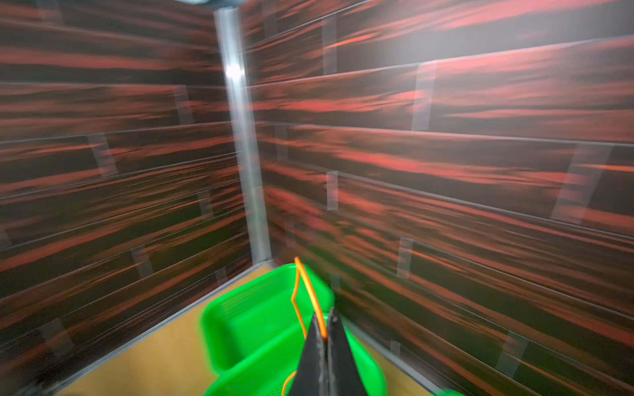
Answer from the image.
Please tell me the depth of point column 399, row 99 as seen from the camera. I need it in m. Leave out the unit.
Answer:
0.45
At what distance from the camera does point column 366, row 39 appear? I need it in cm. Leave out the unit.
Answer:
46
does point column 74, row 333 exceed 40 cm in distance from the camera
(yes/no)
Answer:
yes
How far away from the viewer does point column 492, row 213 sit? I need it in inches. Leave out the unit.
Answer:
15
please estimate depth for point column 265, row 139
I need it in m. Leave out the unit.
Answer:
0.82
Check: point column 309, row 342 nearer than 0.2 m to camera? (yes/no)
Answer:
yes
